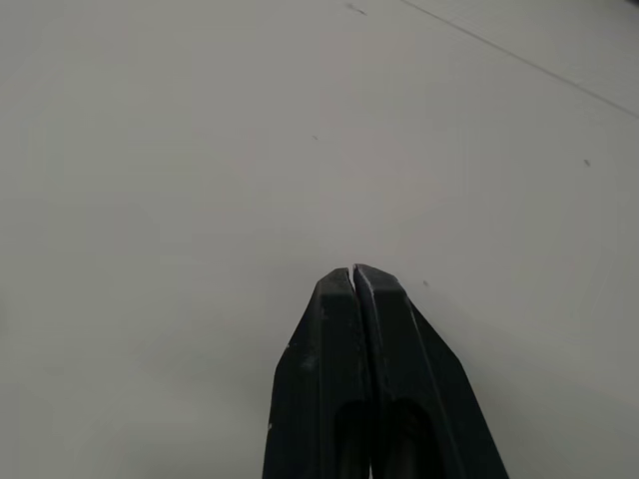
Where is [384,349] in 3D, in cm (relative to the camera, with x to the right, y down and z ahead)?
(1.1, 1.8, 6.4)

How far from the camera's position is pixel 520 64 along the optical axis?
219 millimetres

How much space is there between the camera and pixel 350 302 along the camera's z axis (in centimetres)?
7.4

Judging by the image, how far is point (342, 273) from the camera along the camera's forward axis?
86 millimetres

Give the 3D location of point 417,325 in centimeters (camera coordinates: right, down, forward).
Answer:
(1.8, 1.5, 6.8)

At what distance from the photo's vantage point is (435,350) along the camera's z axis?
0.214 ft

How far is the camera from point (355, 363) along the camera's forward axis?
6.3cm

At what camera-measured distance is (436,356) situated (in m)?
0.06

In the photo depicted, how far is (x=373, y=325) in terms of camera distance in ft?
0.23

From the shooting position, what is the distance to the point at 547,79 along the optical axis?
21.7 centimetres

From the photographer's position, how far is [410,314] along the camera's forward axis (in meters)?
0.07
